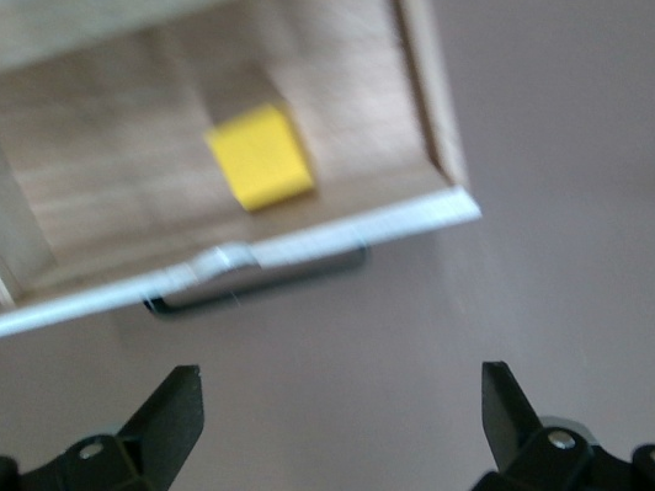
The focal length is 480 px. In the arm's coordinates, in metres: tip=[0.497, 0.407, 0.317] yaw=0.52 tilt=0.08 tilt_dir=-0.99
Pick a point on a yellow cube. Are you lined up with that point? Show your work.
Yellow cube: at (256, 149)
Going straight down, the gripper lands at: (353, 241)
Offset right in the picture ≈ -0.064 m
Offset up in the picture ≈ 0.061 m
Picture right, in the arm's axes = (cos(yaw), sin(yaw)) = (cos(0.52), sin(0.52)) = (0.868, 0.497)
Picture up, in the arm's axes = (-sin(yaw), cos(yaw)) = (-0.497, 0.868)
Move = offset right × picture right + offset up × picture up = -0.064 × (0.868, 0.497) + 0.061 × (-0.497, 0.868) = (-0.086, 0.021) m
Target = tip + move = (0.497, 0.407) + (-0.086, 0.021) = (0.411, 0.428) m
Length of the move = √((-0.086)² + 0.021²) = 0.089 m
Lined up (within 0.02 m)? 0.089 ≥ 0.02, so no
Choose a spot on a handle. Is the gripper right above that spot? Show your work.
Handle: at (344, 262)
Going straight down, the gripper lands at: (353, 241)
Offset right in the picture ≈ -0.014 m
Offset up in the picture ≈ -0.061 m
Picture right, in the arm's axes = (cos(yaw), sin(yaw)) = (cos(0.52), sin(0.52)) = (0.868, 0.497)
Picture up, in the arm's axes = (-sin(yaw), cos(yaw)) = (-0.497, 0.868)
Move = offset right × picture right + offset up × picture up = -0.014 × (0.868, 0.497) + (-0.061) × (-0.497, 0.868) = (0.018, -0.060) m
Target = tip + move = (0.497, 0.407) + (0.018, -0.060) = (0.515, 0.347) m
Length of the move = √(0.018² + (-0.060)²) = 0.063 m
Lined up (within 0.02 m)? 0.063 ≥ 0.02, so no
